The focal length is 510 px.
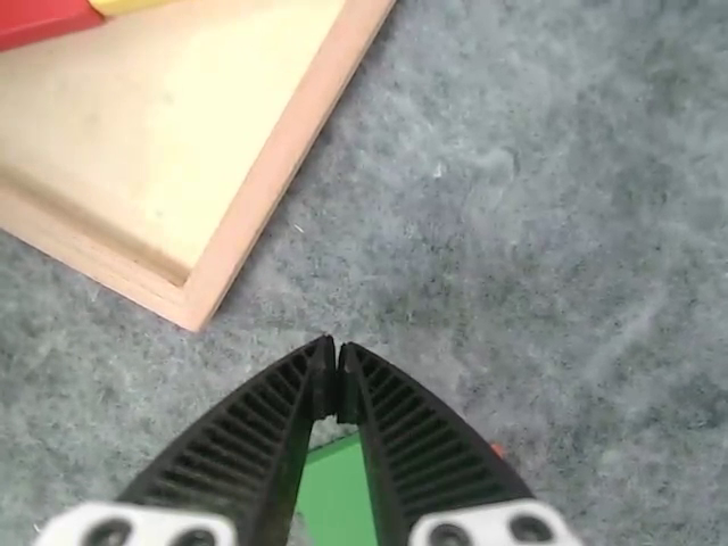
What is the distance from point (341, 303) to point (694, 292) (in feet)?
0.340

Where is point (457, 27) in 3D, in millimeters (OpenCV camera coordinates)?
(22, -67, 140)

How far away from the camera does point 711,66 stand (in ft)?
0.473

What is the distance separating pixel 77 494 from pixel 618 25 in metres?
0.206

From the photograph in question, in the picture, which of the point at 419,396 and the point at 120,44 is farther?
the point at 120,44

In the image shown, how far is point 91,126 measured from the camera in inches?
5.46

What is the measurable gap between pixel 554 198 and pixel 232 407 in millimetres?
103

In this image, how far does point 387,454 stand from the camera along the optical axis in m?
0.092

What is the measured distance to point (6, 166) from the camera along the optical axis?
13.9 cm

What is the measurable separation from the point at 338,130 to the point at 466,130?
0.117 feet

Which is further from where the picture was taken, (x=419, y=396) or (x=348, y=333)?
(x=348, y=333)

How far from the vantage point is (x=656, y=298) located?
151 millimetres

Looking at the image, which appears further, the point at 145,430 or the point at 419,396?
the point at 145,430

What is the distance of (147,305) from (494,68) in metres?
0.115

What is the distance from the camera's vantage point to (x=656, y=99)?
5.68 inches

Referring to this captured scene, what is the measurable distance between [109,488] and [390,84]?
0.472ft

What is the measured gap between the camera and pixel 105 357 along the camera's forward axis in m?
0.149

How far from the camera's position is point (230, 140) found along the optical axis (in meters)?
0.140

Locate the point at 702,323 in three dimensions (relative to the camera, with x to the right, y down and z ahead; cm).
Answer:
(9.7, 1.5, 15.3)

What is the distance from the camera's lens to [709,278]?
15.1 centimetres

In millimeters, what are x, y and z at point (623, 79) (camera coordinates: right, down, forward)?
(69, -54, 143)
